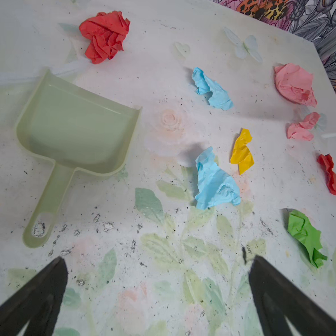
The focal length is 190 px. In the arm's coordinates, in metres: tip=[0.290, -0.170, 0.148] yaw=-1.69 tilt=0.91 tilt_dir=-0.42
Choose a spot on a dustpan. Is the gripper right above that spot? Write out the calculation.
Dustpan: pixel (77, 128)
Going straight down, the gripper lands at: (113, 257)
Gap right in the picture ≈ -0.057 m
Gap up in the picture ≈ 0.140 m
Picture right, in the arm's axes = (cos(yaw), sin(yaw)) = (cos(-1.69), sin(-1.69)) = (-0.119, -0.993)
Picture up, in the arm's axes = (-sin(yaw), cos(yaw)) = (0.993, -0.119)
Move = gap right × picture right + gap up × picture up = -0.057 × (-0.119, -0.993) + 0.140 × (0.993, -0.119) = (0.146, 0.040) m
Target = tip + move = (0.290, -0.170) + (0.146, 0.040) = (0.436, -0.130) m
Distance to move = √(0.146² + 0.040²) = 0.151 m
Lined up (within 0.02 m)? 0.151 ≥ 0.02, so no
